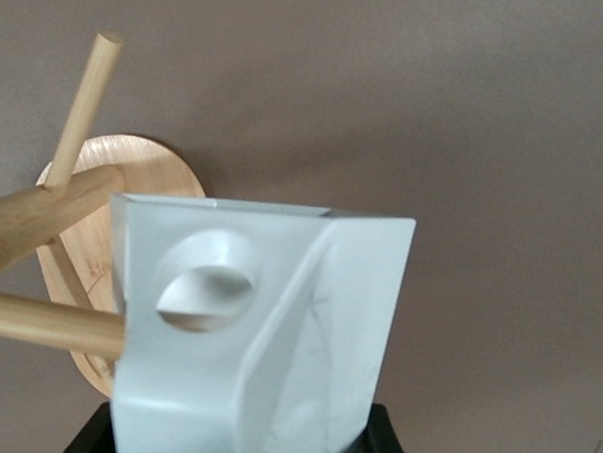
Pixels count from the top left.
- distant one of the peg @ <12, 315>, the spot at <95, 300>: the spot at <95, 300>
- further back: the spot at <256, 255> or the spot at <474, 297>: the spot at <474, 297>
- distance from camera to the cup @ <243, 364>: 0.11 m
- estimated depth of the spot at <220, 173>: 0.37 m
- the spot at <90, 186> camera range: 0.27 m
- depth reading for the spot at <88, 56>: 0.34 m
